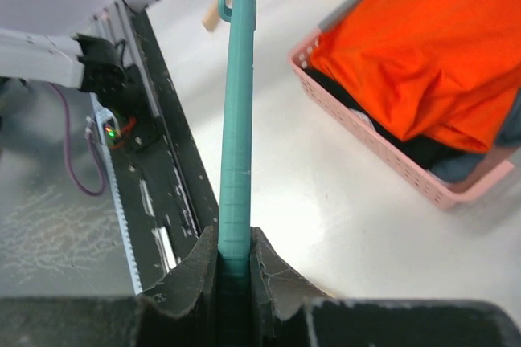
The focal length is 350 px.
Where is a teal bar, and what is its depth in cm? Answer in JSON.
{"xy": [234, 317], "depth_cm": 10.6}
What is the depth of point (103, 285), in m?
0.56
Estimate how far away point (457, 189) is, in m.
0.40
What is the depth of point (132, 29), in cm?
74.3
